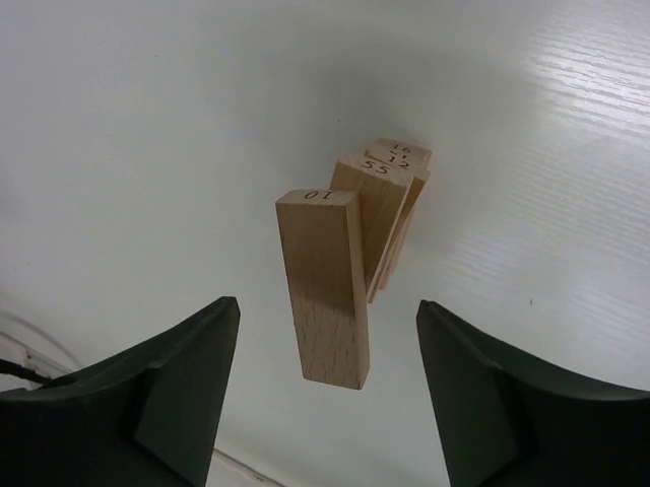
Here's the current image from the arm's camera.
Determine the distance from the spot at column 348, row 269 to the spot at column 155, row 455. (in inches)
Approximately 3 in

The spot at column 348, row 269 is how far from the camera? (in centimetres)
Approximately 13 cm

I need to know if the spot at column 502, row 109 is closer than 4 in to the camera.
No

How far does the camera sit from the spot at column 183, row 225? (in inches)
Approximately 12 in

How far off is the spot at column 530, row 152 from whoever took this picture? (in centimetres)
Approximately 20 cm

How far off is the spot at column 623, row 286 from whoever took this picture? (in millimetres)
Approximately 211 mm

